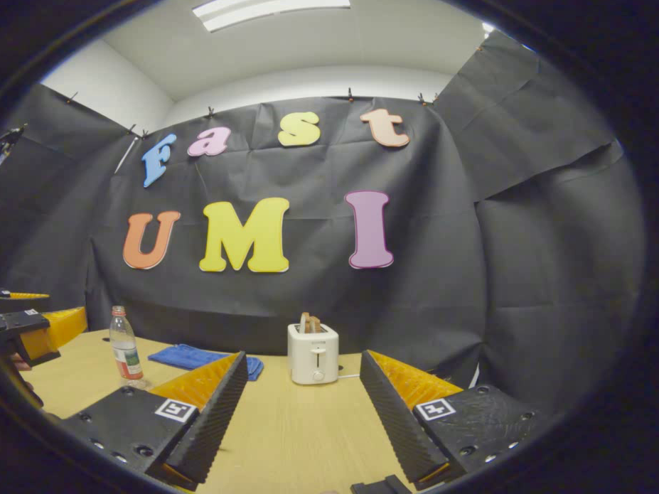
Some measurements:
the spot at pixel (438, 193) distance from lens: 76.9 cm
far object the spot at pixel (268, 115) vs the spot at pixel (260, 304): The spot at pixel (268, 115)
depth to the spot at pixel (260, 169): 88.9 cm
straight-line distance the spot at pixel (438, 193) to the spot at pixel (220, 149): 100.4 cm
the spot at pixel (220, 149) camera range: 92.2 cm
